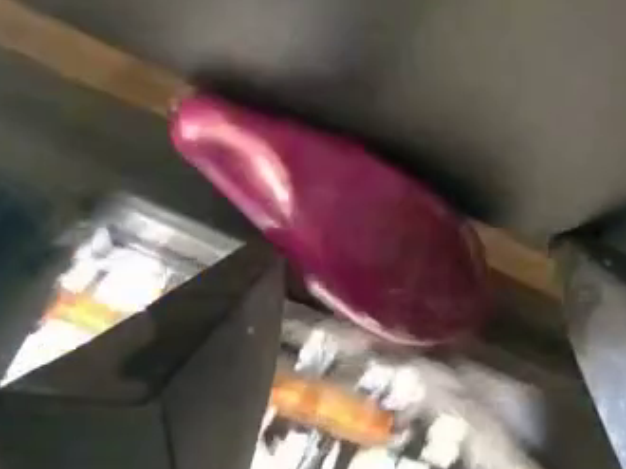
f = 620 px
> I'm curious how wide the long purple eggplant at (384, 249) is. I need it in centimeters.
2.1cm
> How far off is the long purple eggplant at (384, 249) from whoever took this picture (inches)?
3.8in
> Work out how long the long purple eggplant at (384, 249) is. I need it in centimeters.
6.1cm
